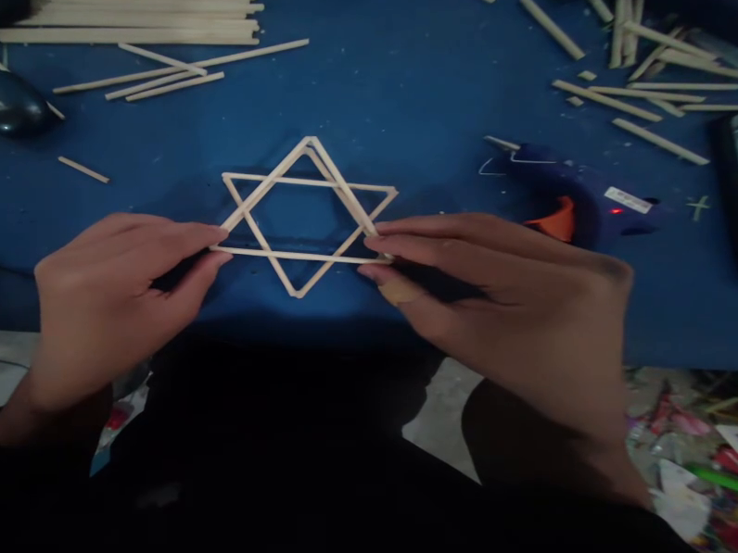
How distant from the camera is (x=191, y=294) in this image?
152mm

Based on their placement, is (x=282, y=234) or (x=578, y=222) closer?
(x=282, y=234)

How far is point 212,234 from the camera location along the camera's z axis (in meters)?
0.156

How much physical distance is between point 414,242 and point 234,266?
4.37 inches

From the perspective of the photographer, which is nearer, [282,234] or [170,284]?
[170,284]

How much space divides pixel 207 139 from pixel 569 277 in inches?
8.75

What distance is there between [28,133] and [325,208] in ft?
0.729

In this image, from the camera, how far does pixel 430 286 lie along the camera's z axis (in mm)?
208

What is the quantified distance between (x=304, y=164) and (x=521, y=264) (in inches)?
5.69

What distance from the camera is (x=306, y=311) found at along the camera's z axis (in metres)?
0.219

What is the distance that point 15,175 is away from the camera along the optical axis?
0.129 m

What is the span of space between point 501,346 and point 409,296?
4.7 centimetres

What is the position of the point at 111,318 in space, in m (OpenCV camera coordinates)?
(-0.113, 0.029, 0.108)

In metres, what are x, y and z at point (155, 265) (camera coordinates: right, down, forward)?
(-0.096, -0.005, 0.116)

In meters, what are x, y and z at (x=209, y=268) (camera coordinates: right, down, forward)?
(-0.093, -0.005, 0.164)

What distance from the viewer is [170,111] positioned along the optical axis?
0.550ft

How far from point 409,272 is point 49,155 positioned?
0.903 feet

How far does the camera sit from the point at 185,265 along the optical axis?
0.158 meters

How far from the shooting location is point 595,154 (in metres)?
0.287

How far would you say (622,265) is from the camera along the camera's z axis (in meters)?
0.180
